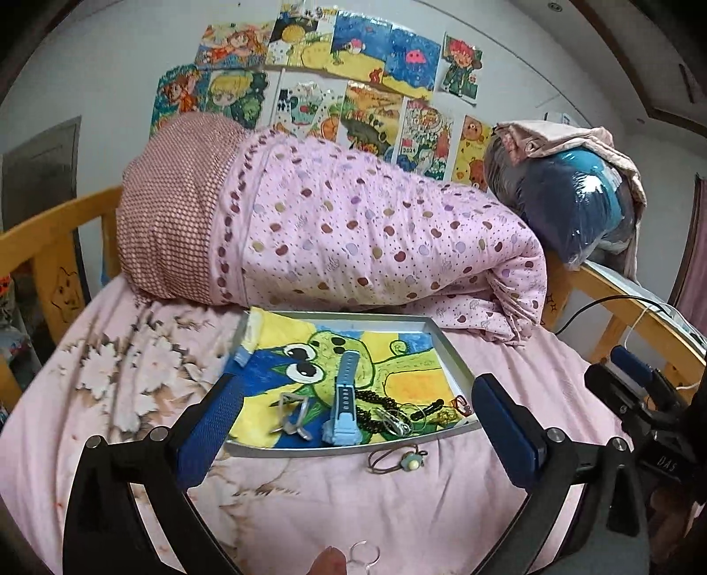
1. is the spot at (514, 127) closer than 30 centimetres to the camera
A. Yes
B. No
B
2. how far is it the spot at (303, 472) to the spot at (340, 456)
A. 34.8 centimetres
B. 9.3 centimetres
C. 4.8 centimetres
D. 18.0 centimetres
C
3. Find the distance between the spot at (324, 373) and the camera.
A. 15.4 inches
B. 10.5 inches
A
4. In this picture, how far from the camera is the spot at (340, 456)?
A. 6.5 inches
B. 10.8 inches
B
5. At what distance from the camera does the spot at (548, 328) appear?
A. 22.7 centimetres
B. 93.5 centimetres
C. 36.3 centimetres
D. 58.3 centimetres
D
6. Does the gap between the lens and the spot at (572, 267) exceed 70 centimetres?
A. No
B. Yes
A
